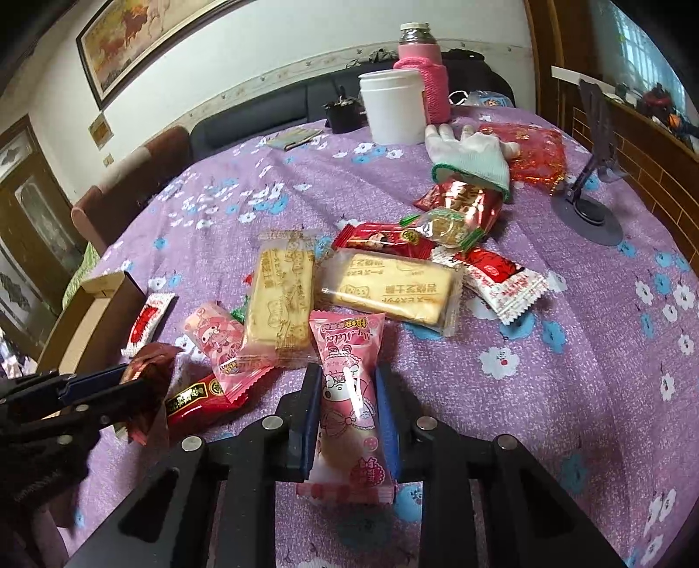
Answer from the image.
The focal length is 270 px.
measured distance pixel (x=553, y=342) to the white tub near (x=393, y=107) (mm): 305
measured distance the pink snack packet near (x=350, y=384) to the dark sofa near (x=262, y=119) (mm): 1538
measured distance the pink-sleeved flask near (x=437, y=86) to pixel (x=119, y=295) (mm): 499
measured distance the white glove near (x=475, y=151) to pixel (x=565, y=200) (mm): 103
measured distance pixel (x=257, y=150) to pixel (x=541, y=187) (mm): 503
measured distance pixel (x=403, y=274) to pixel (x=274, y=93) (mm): 1547
